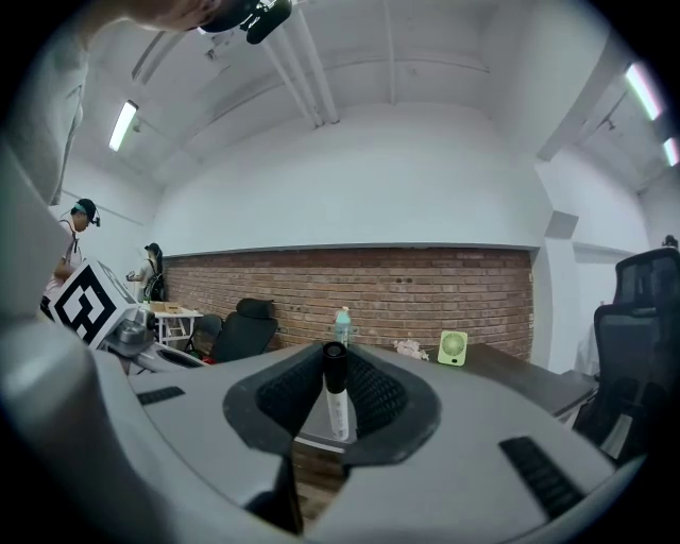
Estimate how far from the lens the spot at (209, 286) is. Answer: 1500 millimeters
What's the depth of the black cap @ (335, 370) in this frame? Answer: 102 millimeters
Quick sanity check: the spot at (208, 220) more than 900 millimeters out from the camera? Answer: yes
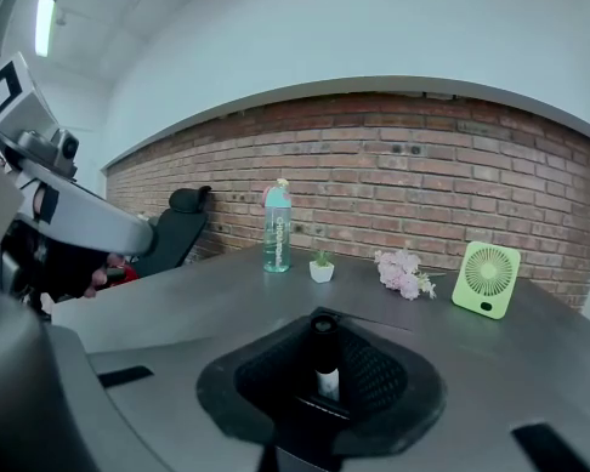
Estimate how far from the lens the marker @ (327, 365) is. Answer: 105 millimeters
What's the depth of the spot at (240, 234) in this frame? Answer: 1001 millimeters
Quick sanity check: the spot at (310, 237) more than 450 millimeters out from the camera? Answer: yes
